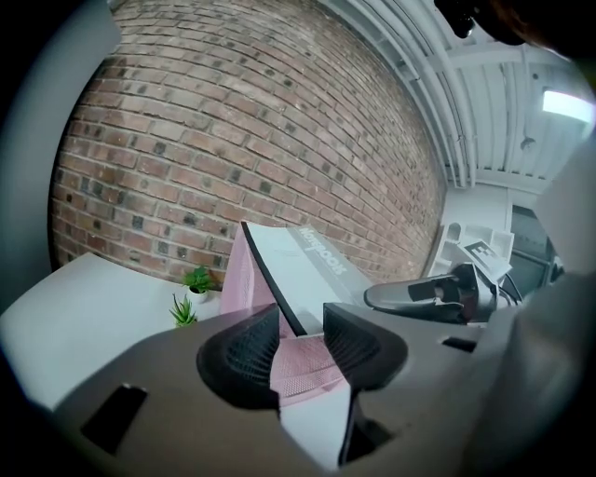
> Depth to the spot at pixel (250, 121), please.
36.1 cm
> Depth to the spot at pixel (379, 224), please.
79.0 cm
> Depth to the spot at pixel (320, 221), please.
58.1 cm
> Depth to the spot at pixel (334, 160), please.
53.6 cm
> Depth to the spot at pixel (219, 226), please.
40.7 cm
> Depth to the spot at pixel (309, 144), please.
47.1 cm
